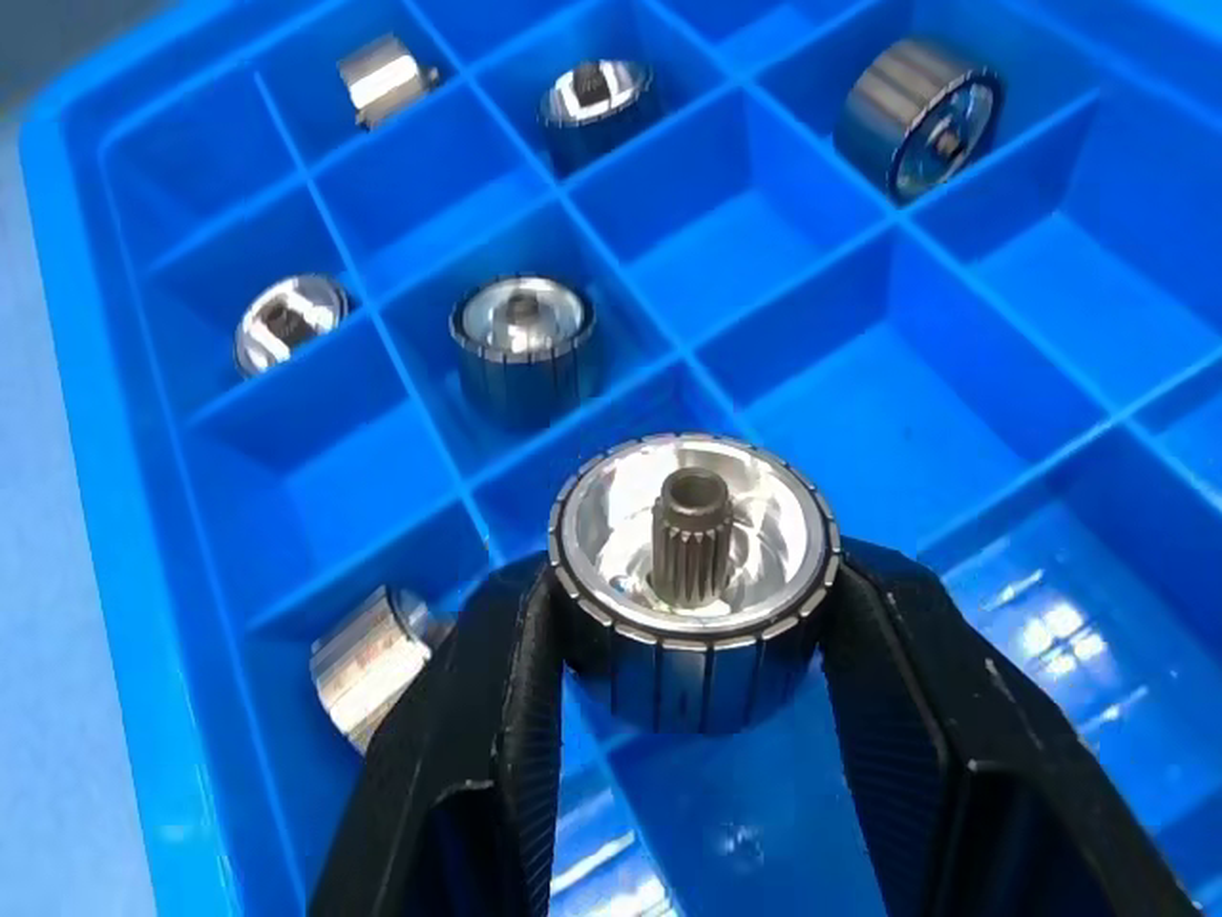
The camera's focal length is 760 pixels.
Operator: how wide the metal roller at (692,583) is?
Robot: 3.3 cm
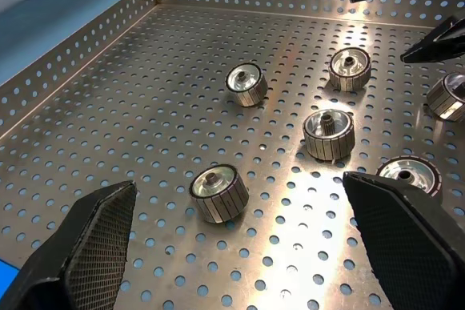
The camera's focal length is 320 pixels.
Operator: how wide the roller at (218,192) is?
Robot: 3.6 cm
